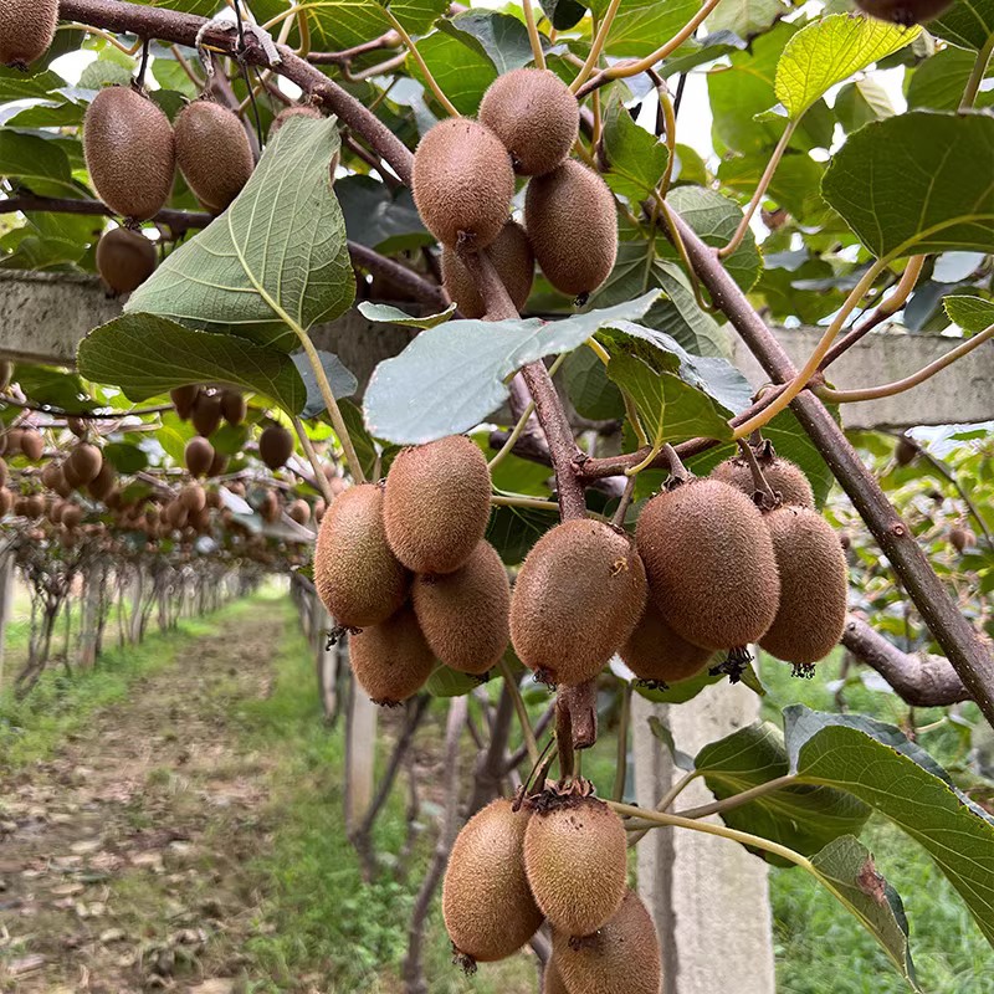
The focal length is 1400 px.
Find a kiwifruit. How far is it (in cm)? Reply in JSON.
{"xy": [490, 886], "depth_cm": 51.6}
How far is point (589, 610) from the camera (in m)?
0.485
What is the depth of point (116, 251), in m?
0.799
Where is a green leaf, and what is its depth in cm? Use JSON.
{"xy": [264, 251], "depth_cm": 61.0}
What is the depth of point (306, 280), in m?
0.612
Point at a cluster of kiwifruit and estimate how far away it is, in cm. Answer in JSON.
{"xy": [487, 193], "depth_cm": 55.3}
